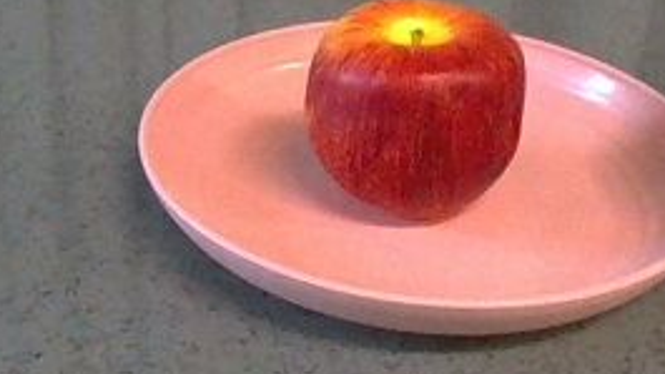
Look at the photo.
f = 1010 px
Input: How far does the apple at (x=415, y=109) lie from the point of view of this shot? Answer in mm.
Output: Roughly 300 mm.
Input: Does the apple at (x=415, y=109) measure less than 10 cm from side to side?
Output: Yes.
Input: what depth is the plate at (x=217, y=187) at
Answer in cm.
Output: Roughly 34.9 cm.
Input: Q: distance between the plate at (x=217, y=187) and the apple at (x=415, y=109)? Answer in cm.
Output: Roughly 8.2 cm.
